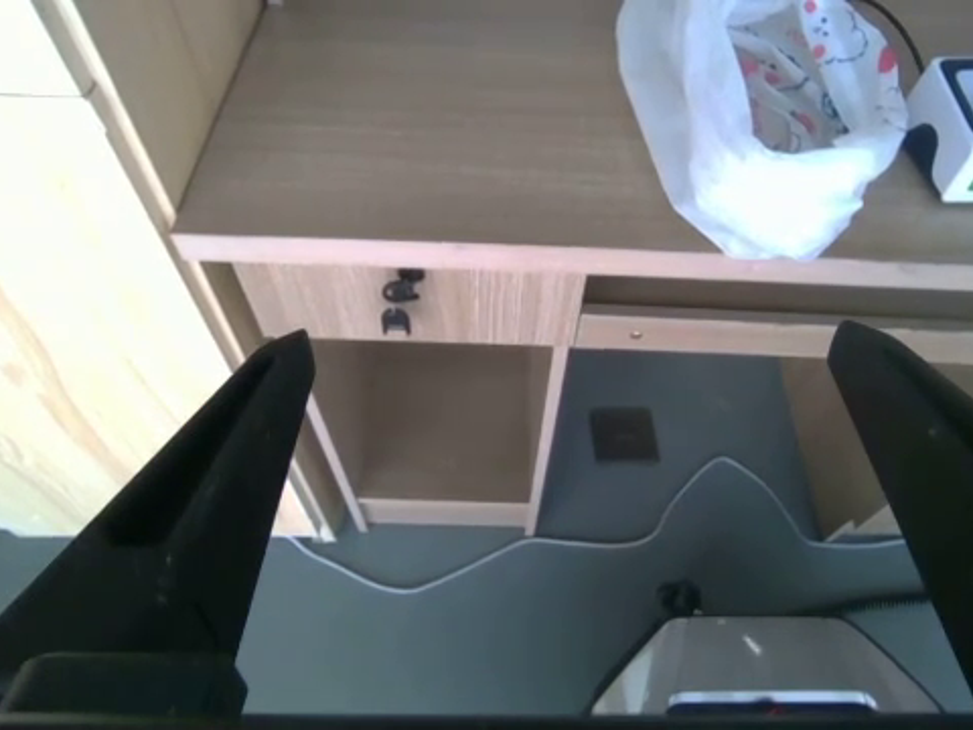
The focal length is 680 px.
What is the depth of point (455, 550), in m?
1.013
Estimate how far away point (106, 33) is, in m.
0.381
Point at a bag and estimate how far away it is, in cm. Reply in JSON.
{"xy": [775, 181], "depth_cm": 40.8}
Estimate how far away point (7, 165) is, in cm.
41.6
